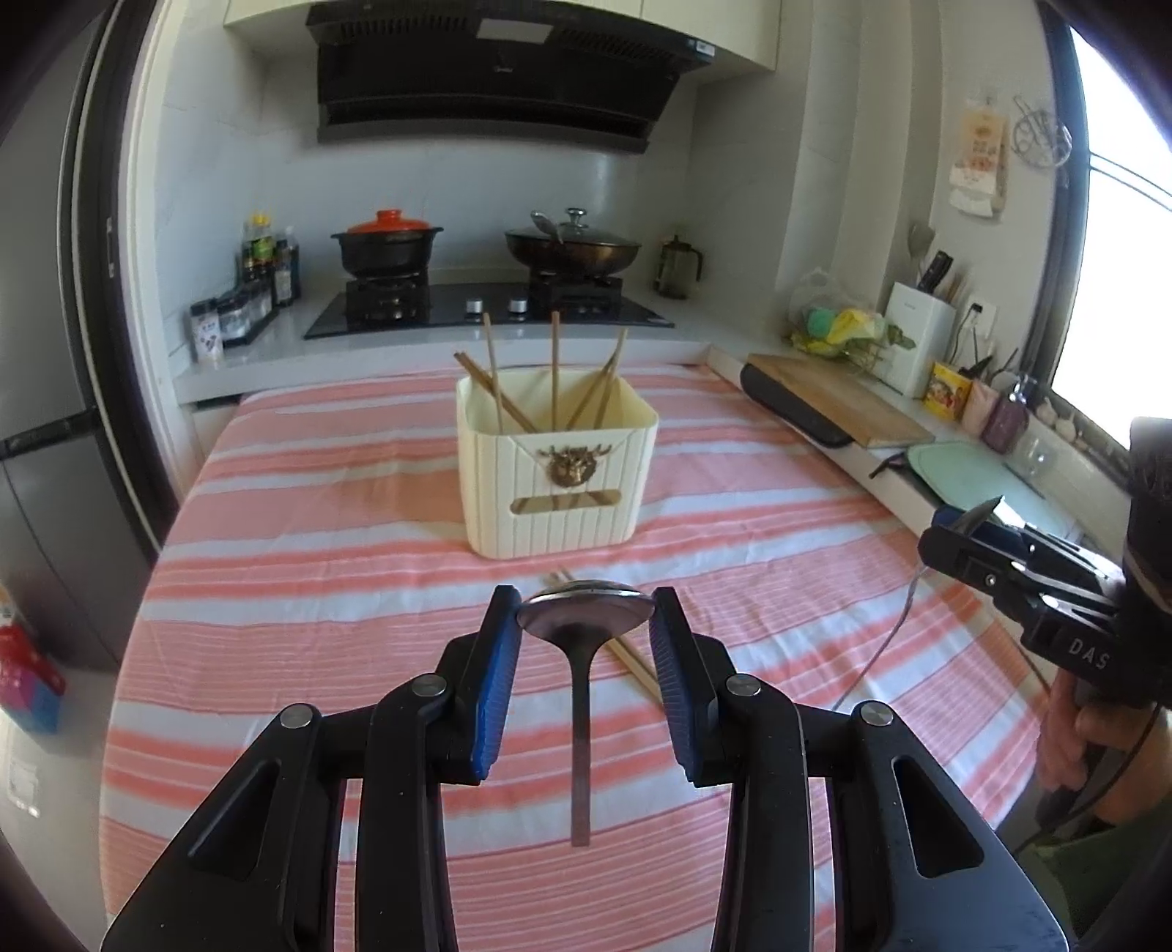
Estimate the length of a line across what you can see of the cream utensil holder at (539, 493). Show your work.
Actual size ≈ 15.7 cm
Edge pixels: (459, 466), (650, 458)
Size in the image = sqrt((650 - 459)^2 + (466 - 458)^2) = 191 px
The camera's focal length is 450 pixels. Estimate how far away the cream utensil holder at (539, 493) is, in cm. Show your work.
Distance = focal length * actual size / size in the image = 450 * 15.7 / 191 = 37.0 cm
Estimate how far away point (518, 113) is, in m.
0.852
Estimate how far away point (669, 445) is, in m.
0.587
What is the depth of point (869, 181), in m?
0.746
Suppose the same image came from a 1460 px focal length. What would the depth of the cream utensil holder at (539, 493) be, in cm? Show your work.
Distance = focal length * actual size / size in the image = 1460 * 15.7 / 191 = 120.0 cm
